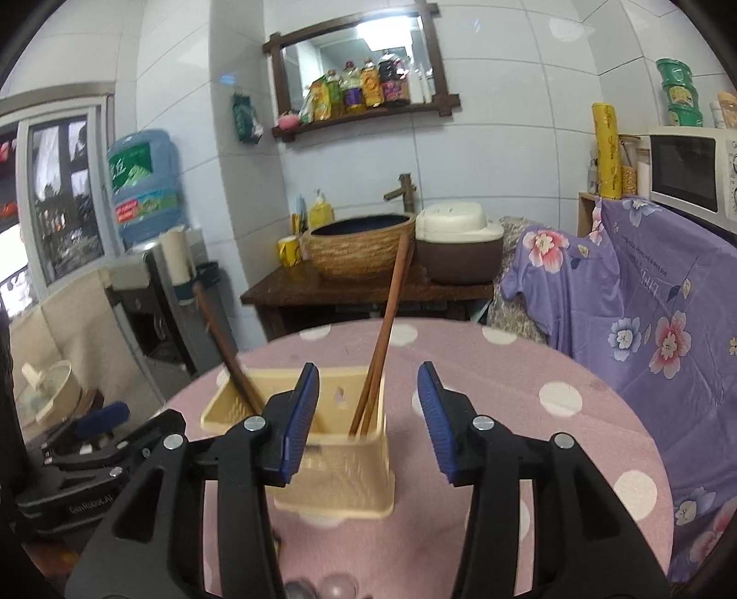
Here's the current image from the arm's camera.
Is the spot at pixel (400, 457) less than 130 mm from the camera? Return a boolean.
False

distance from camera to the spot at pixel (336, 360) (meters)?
Around 0.498 m.

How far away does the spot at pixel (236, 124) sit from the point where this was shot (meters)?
Maybe 0.807 m.

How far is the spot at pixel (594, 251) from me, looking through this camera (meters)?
About 0.598 m.

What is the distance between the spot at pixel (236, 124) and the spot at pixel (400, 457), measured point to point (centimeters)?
About 109.5 cm apart.

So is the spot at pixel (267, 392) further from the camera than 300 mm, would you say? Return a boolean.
False

